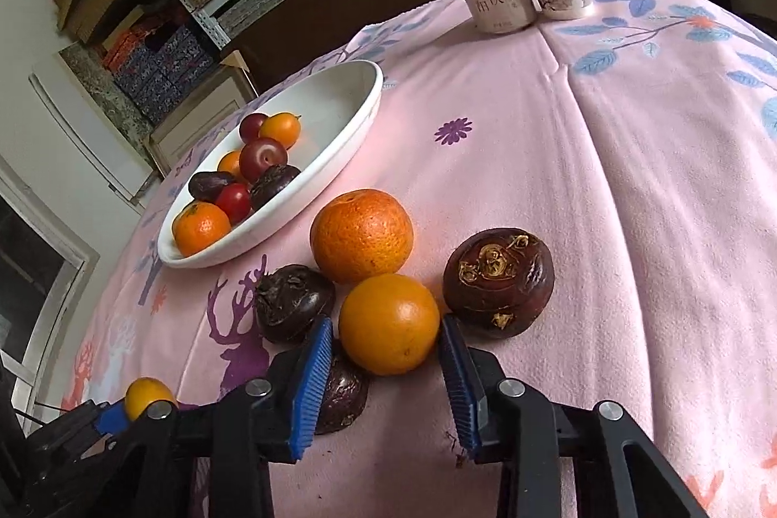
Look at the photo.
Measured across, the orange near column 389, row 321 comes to 3.4 cm.
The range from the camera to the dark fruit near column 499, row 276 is 10.9 cm.
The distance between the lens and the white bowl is 32.3 cm.
